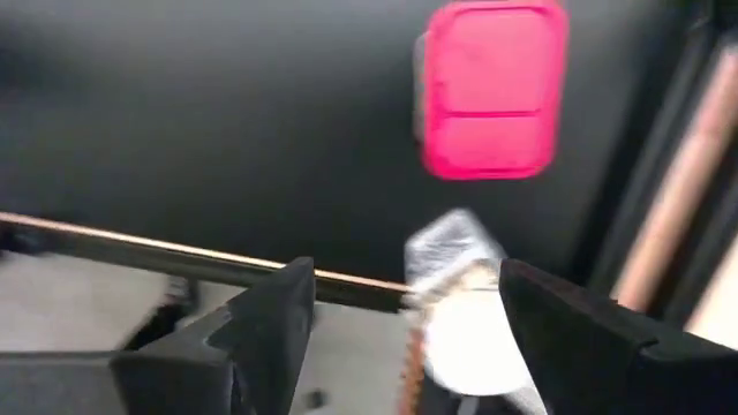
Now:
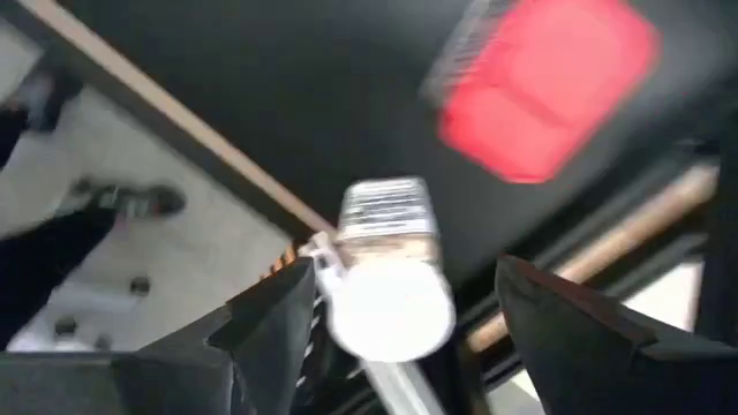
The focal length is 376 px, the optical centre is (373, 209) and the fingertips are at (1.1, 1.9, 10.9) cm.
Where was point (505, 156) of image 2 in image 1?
[498, 165]
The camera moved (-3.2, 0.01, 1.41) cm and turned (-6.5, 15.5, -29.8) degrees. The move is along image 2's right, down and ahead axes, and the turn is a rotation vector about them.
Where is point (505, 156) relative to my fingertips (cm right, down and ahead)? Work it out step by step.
Match in image 1: (498, 165)
Lens distortion: small
Corrected for the turn = (498, 165) rotated by (6.5, -15.5, 29.8) degrees = (412, 167)
Shift in x = 412 − 505 = -93 px
Pixels from centre = 412 − 373 = 39 px
Depth = (focal length × move right − pixels from centre × move ahead) ÷ shift = (376 × (-3.2) − 39 × 1.41) ÷ (-93) = (-1203.2 − 54.99) ÷ (-93) = -1258.19 ÷ (-93) = 13.5 cm
Right of the camera = (x − centre x) × depth ÷ focal length = (505 − 373) × 13.5 ÷ 376 = 4.7 cm
Down from the camera = (y − centre y) × depth ÷ focal length = (156 − 209) × 13.5 ÷ 376 = -1.9 cm
Offset = (right, down, depth) − fingertips = (4.7, -1.9, 13.5) − (1.1, 1.9, 10.9) = (3.6, -3.8, 2.6) cm
Would closing now pinch that exact spot? no
